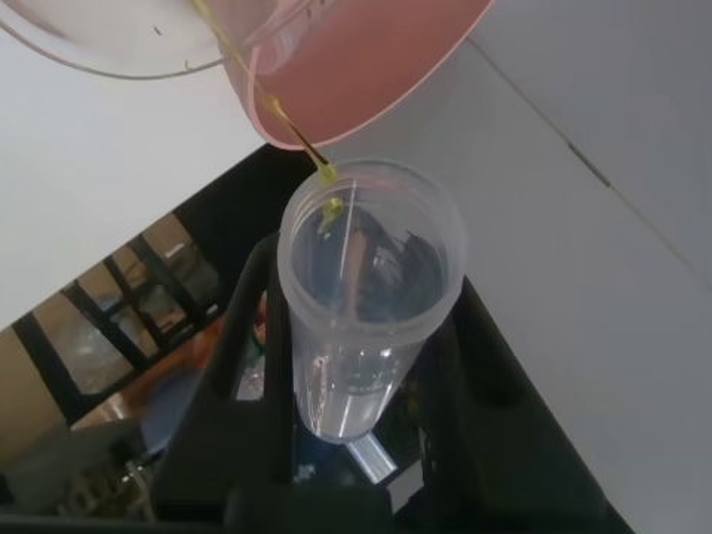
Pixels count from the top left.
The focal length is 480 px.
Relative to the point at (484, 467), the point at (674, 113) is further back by 9 inches.
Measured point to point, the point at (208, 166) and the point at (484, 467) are 12 inches apart.
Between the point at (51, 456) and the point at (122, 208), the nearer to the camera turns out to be the point at (122, 208).
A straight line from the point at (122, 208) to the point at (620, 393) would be 18 inches long.
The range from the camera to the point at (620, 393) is 18 inches.
